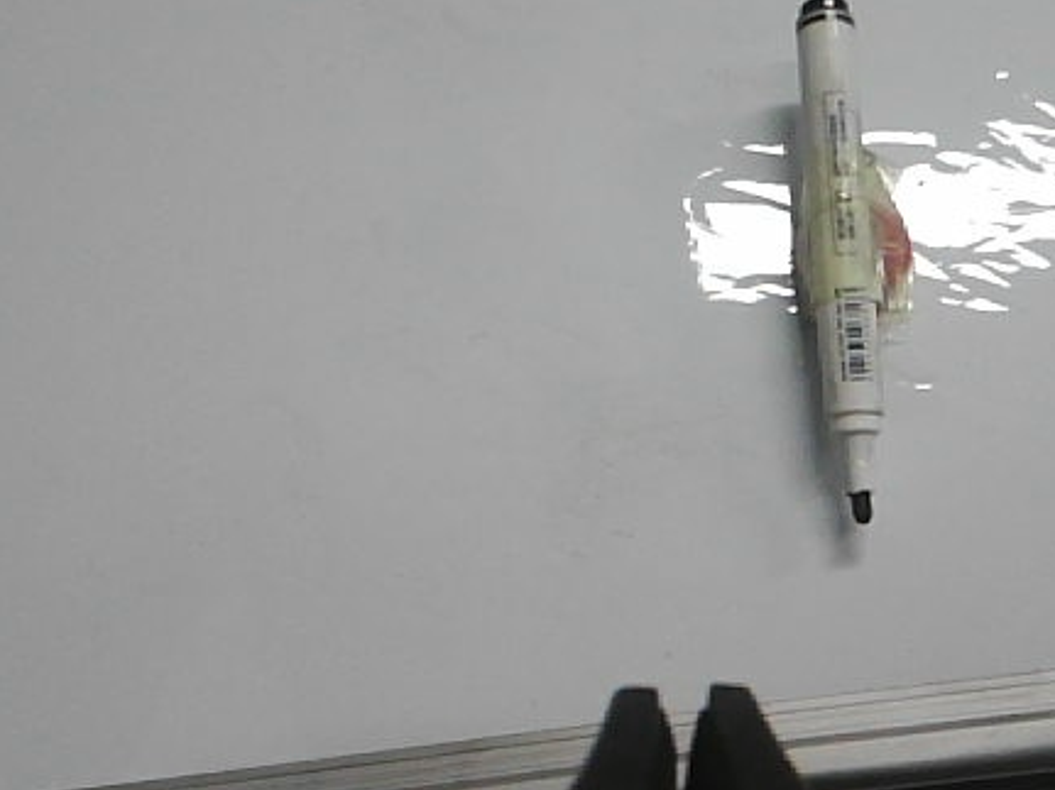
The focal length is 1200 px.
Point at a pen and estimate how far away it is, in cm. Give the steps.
Position in the image: (838, 245)
Opposite edges: (809, 0), (867, 522)
Span in pixels = √((867 − 809)² + (522 − 0)²) = 525 px
Actual span ≈ 13.8 cm
Depth = focal length × actual span / span in pixels = 1200 × 13.8 / 525 = 31.5 cm
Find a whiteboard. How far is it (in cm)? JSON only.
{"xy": [353, 407], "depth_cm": 31.1}
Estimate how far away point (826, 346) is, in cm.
29.5
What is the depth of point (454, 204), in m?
0.329
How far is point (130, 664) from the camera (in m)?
0.290
